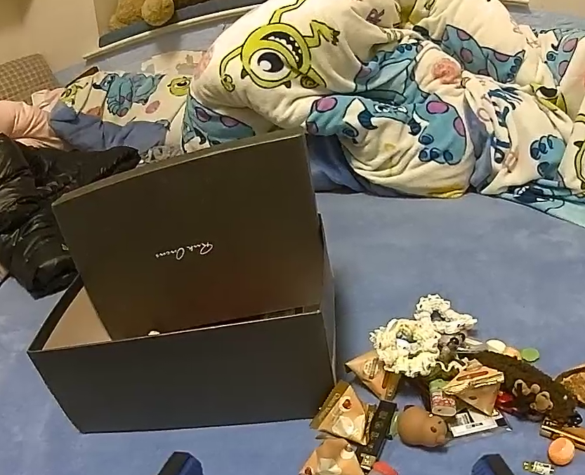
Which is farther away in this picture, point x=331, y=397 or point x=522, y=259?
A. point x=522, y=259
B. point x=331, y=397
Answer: A.
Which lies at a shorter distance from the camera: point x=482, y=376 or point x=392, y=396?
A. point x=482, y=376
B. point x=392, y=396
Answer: A.
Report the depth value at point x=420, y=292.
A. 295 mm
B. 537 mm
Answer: B.
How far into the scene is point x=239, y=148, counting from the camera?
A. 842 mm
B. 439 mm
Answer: B.
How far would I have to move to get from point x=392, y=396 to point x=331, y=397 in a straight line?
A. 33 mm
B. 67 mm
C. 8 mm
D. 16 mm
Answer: B.
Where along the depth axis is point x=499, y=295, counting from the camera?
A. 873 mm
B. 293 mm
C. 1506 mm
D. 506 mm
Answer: D.
